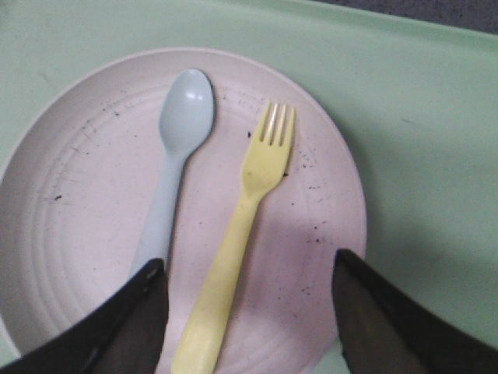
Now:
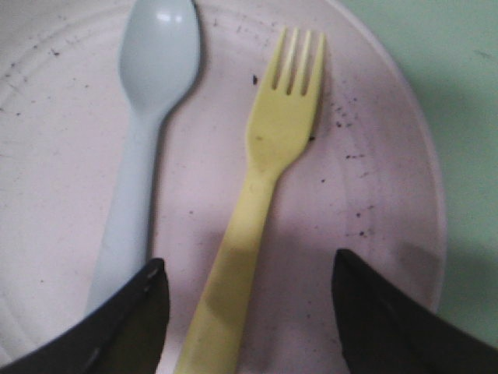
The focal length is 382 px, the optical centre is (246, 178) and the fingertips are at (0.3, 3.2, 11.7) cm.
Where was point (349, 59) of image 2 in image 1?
[311, 123]
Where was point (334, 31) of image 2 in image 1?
[301, 106]
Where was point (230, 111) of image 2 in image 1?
[231, 155]
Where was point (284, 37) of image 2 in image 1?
[269, 107]
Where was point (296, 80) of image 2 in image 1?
[275, 136]
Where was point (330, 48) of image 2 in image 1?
[298, 116]
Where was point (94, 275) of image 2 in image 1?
[132, 265]
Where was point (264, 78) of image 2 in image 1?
[255, 134]
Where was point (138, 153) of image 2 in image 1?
[167, 181]
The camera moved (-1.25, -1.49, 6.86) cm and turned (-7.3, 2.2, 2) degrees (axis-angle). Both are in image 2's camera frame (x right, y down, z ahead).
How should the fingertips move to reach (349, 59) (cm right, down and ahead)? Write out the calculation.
Match in image 1: (311, 123)
Lens distortion: small
Corrected for the turn = (311, 123) rotated by (7.3, -2.2, -2) degrees = (295, 71)
Disparity in x = 295 − 349 = -54 px
Pixels from centre = 295 − 246 = 49 px
Depth = (focal length × move right − pixels from centre × move ahead) ÷ disparity = (382 × (-1.25) − 49 × 6.86) ÷ (-54) = (-477.5 − 336.14) ÷ (-54) = -813.64 ÷ (-54) = 15.1 cm
Right of the camera = (x − centre x) × depth ÷ focal length = (349 − 246) × 15.1 ÷ 382 = 4.1 cm
Down from the camera = (y − centre y) × depth ÷ focal length = (59 − 178) × 15.1 ÷ 382 = -4.7 cm
Offset = (right, down, depth) − fingertips = (4.1, -4.7, 15.1) − (0.3, 3.2, 11.7) = (3.8, -7.9, 3.4) cm
Between the fingers? no
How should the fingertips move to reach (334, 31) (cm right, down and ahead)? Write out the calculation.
Match in image 1: (301, 106)
Lens distortion: small
Corrected for the turn = (301, 106) rotated by (7.3, -2.2, -2) degrees = (284, 53)
Disparity in x = 284 − 334 = -50 px
Pixels from centre = 284 − 246 = 38 px
Depth = (focal length × move right − pixels from centre × move ahead) ÷ disparity = (382 × (-1.25) − 38 × 6.86) ÷ (-50) = (-477.5 − 260.68) ÷ (-50) = -738.18 ÷ (-50) = 14.8 cm
Right of the camera = (x − centre x) × depth ÷ focal length = (334 − 246) × 14.8 ÷ 382 = 3.4 cm
Down from the camera = (y − centre y) × depth ÷ focal length = (31 − 178) × 14.8 ÷ 382 = -5.7 cm
Offset = (right, down, depth) − fingertips = (3.4, -5.7, 14.8) − (0.3, 3.2, 11.7) = (3.1, -8.9, 3.1) cm
Between the fingers? no
